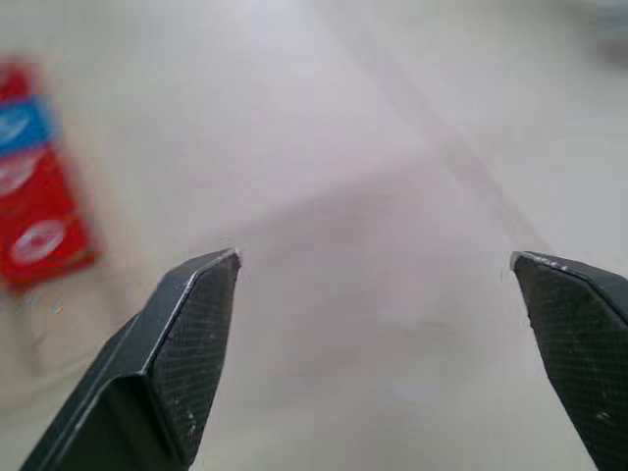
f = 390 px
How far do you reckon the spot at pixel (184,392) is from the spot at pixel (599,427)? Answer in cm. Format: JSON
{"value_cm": 7.3}
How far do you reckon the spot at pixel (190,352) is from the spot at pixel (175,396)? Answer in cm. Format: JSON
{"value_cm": 0.8}
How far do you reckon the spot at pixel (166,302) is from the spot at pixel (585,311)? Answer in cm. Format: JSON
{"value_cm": 7.6}
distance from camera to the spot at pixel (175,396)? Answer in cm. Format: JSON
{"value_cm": 6.3}
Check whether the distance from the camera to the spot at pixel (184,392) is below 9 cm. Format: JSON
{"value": true}
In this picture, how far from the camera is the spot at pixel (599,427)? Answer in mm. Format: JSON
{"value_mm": 67}
